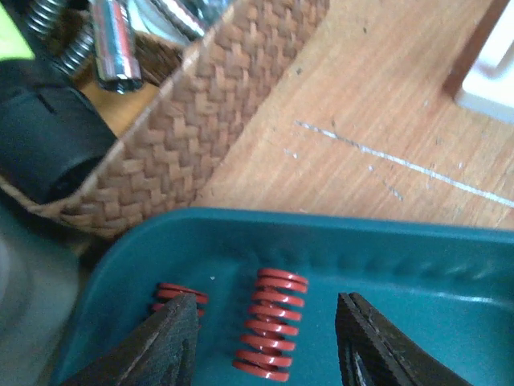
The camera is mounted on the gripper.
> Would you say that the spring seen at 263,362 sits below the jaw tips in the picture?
Yep
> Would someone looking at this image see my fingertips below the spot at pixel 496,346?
Nope
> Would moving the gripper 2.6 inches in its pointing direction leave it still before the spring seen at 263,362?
Nope
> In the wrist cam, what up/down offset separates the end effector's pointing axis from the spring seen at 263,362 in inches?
2.6 inches down
